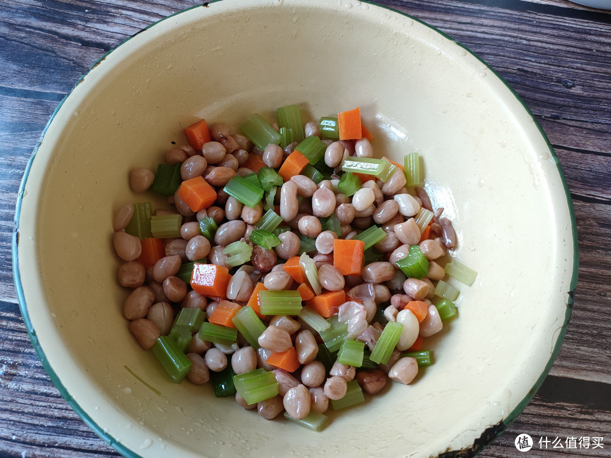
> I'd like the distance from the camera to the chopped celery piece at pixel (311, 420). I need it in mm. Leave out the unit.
280
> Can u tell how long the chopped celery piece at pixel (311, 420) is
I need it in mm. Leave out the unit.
20
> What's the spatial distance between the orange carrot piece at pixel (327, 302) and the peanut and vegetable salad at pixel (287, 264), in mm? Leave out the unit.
28
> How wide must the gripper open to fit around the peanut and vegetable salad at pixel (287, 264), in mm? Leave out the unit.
175
